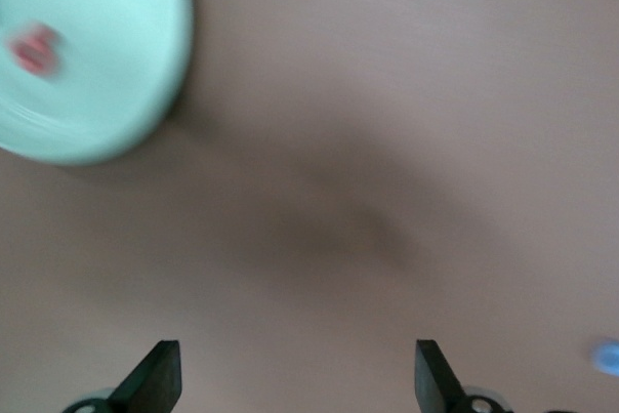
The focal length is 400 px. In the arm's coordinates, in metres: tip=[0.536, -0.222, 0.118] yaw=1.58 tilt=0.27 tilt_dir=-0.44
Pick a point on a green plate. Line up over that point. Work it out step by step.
Green plate: pixel (106, 49)
Spot straight below the gripper: (329, 228)
Error right in the picture ≈ -0.147 m
Error up in the picture ≈ 0.123 m
Picture right, in the arm's axes = (cos(yaw), sin(yaw)) = (cos(1.58), sin(1.58)) = (-0.009, 1.000)
Picture up, in the arm's axes = (-sin(yaw), cos(yaw)) = (-1.000, -0.009)
Move = error right × picture right + error up × picture up = -0.147 × (-0.009, 1.000) + 0.123 × (-1.000, -0.009) = (-0.122, -0.148) m
Target = tip + move = (0.536, -0.222) + (-0.122, -0.148) = (0.414, -0.370) m
Distance to move = √((-0.122)² + (-0.148)²) = 0.192 m
Lined up before the move (within 0.02 m)? 0.192 ≥ 0.02, so no
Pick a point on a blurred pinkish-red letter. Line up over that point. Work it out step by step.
Blurred pinkish-red letter: pixel (34, 48)
Spot straight below the gripper: (329, 228)
Error right in the picture ≈ -0.197 m
Error up in the picture ≈ 0.125 m
Picture right, in the arm's axes = (cos(yaw), sin(yaw)) = (cos(1.58), sin(1.58)) = (-0.009, 1.000)
Picture up, in the arm's axes = (-sin(yaw), cos(yaw)) = (-1.000, -0.009)
Move = error right × picture right + error up × picture up = -0.197 × (-0.009, 1.000) + 0.125 × (-1.000, -0.009) = (-0.123, -0.198) m
Target = tip + move = (0.536, -0.222) + (-0.123, -0.198) = (0.413, -0.420) m
Distance to move = √((-0.123)² + (-0.198)²) = 0.233 m
Lined up before the move (within 0.02 m)? 0.233 ≥ 0.02, so no
